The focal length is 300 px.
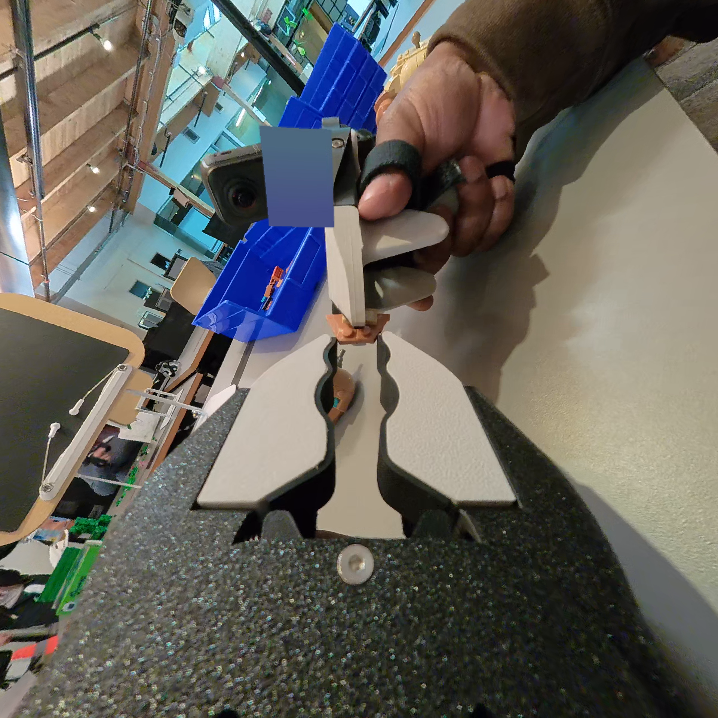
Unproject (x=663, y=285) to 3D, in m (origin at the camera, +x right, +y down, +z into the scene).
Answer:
(0.129, -0.031, 0.128)

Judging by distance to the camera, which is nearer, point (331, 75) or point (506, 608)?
point (506, 608)

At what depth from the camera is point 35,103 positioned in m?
3.262

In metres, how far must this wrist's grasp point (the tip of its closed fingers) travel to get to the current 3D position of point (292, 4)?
7.172

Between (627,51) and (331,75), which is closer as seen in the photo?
(627,51)

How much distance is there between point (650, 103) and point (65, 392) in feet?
2.376

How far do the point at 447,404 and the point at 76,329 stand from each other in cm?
66.4

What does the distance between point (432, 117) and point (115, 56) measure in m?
7.315

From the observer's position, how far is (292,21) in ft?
15.532

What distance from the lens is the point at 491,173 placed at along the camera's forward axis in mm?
193

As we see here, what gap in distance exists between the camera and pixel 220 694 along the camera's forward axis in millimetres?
38

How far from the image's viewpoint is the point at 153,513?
0.061 m

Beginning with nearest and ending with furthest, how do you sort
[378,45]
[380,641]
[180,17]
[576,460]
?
[380,641]
[576,460]
[378,45]
[180,17]

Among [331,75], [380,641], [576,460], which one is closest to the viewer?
[380,641]

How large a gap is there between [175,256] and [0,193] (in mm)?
1881

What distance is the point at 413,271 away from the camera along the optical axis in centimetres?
18.1

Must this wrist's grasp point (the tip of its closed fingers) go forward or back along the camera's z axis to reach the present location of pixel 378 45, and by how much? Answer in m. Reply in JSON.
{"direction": "forward", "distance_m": 1.677}

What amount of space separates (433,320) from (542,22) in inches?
6.83

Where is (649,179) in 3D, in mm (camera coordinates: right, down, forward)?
(147, -91, 153)

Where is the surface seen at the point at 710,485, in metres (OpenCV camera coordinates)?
(0.110, 0.040, 0.094)

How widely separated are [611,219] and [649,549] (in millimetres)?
153

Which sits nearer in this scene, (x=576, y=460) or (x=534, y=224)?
(x=576, y=460)

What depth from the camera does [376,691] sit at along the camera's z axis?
1.49 inches

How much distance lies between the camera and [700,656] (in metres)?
0.082

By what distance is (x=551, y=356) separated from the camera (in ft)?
0.490

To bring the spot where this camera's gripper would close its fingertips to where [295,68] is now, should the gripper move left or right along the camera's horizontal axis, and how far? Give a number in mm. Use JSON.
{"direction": "left", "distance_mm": 1021}

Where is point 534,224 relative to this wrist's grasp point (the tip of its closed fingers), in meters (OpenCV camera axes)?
(0.115, -0.078, 0.052)
